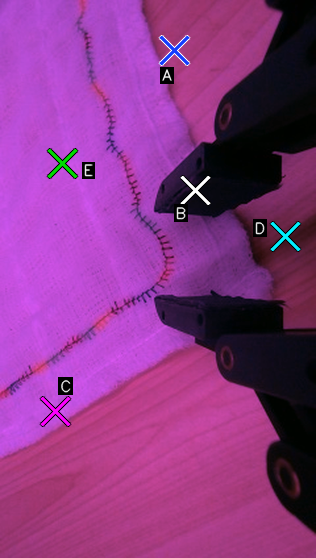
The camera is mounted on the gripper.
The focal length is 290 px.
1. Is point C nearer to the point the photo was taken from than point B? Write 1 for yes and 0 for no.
0
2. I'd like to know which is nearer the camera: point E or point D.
point D
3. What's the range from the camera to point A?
around 0.120 meters
